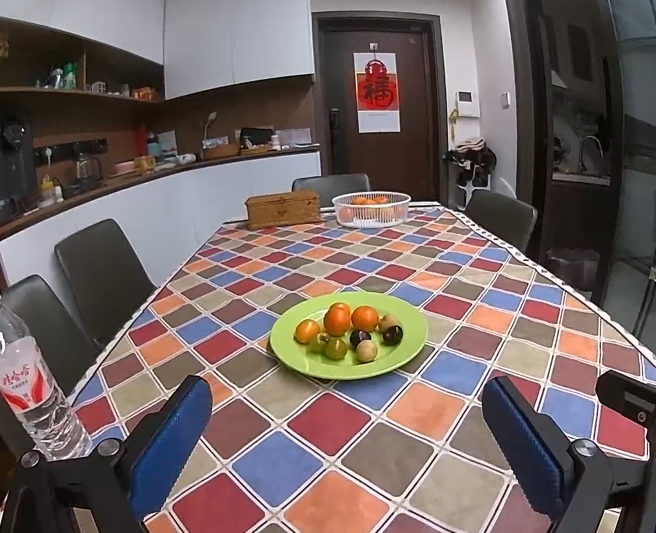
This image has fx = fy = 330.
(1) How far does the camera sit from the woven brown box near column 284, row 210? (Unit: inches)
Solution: The depth is 43.9 inches.
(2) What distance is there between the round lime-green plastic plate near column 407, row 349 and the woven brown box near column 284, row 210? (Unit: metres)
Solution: Estimated: 0.812 metres.
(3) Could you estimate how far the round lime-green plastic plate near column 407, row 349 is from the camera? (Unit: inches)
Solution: Somewhere near 15.8 inches.
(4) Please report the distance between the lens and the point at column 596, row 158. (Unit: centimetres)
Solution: The point at column 596, row 158 sits about 218.0 centimetres away.
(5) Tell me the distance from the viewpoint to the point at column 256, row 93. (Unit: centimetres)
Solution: It's roughly 211.6 centimetres from the lens.
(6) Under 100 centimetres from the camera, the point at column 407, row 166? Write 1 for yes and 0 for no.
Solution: 0
